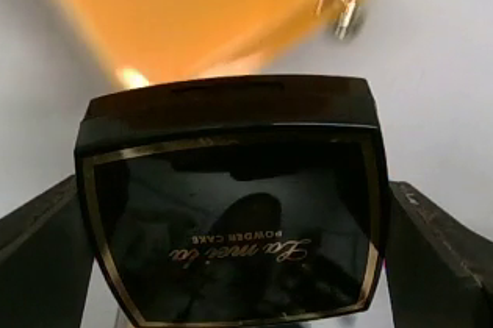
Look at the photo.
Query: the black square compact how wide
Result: ~6.5 cm.
